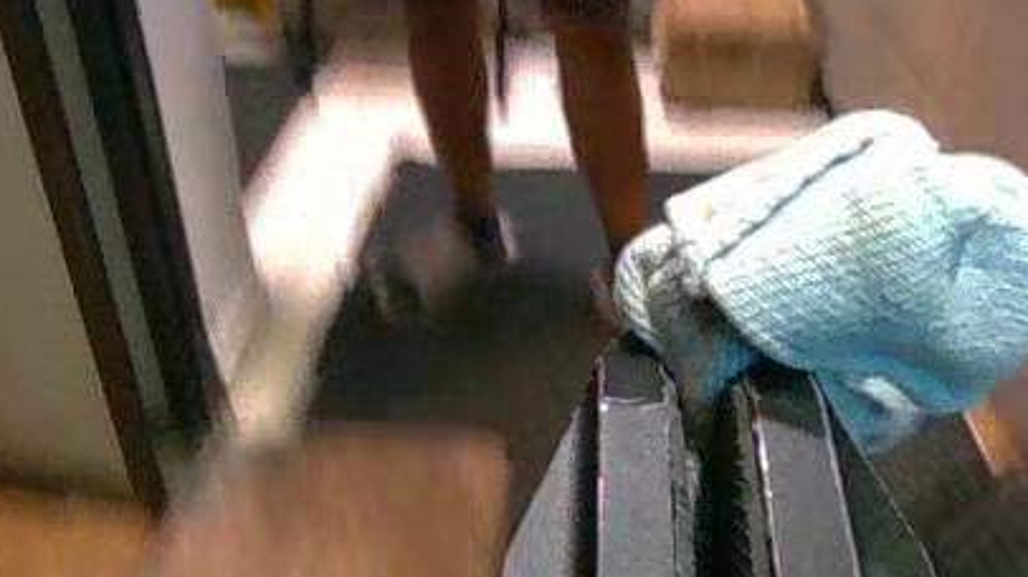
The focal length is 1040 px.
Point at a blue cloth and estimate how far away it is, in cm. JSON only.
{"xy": [900, 269], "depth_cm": 8.4}
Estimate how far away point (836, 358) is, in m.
0.086
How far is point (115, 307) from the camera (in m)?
0.996
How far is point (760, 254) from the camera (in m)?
0.086
